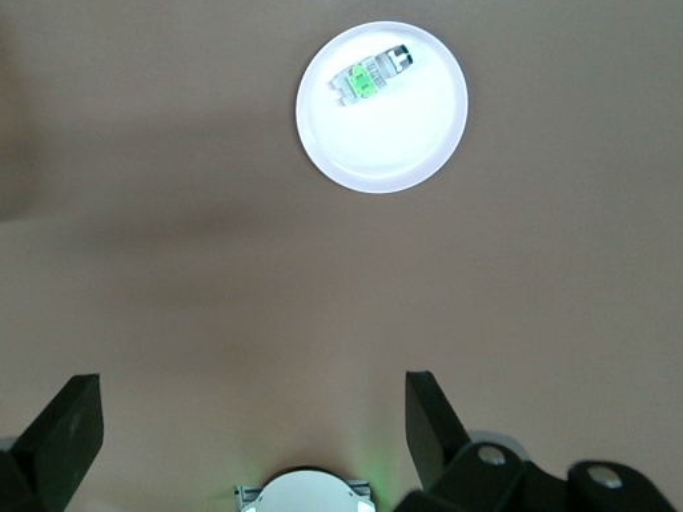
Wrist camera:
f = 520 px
Estimate the plate at column 384, row 142's real width, not how big it looks in the image. approximately 18.3 centimeters
From the camera, how far is the plate at column 384, row 142? approximately 57.8 centimeters
